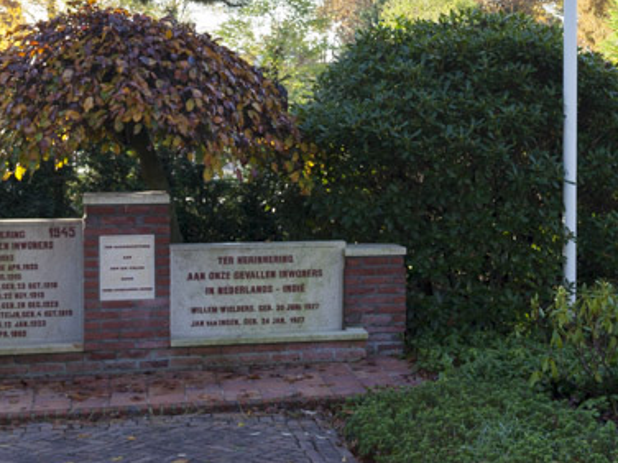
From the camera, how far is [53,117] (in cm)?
771

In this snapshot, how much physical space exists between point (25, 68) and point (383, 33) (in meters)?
2.70

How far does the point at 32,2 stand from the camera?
2450cm

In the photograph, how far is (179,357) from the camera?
809 centimetres

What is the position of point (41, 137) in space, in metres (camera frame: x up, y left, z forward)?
(0.63, 1.74, 7.74)

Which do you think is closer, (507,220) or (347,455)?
(347,455)

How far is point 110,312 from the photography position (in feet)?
26.3

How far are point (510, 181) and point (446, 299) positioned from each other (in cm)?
103

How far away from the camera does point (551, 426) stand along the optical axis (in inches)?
229

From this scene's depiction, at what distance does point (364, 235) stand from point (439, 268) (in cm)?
62

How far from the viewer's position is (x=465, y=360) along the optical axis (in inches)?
298

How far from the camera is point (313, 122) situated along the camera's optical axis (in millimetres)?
8464

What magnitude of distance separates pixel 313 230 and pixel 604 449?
13.0ft

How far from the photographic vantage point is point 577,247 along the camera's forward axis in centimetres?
857

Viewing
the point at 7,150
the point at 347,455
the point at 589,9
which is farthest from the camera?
the point at 589,9

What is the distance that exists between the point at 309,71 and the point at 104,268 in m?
4.69

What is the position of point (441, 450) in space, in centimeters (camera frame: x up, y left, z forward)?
(-107, -65, 559)

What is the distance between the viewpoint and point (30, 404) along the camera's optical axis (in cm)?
727

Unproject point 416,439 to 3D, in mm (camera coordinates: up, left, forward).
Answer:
(-1057, -555, 5861)

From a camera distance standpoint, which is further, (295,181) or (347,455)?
(295,181)

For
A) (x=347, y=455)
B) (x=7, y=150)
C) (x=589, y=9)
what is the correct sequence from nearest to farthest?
(x=347, y=455)
(x=7, y=150)
(x=589, y=9)

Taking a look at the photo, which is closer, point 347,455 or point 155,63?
point 347,455

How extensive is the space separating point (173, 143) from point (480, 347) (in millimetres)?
2552
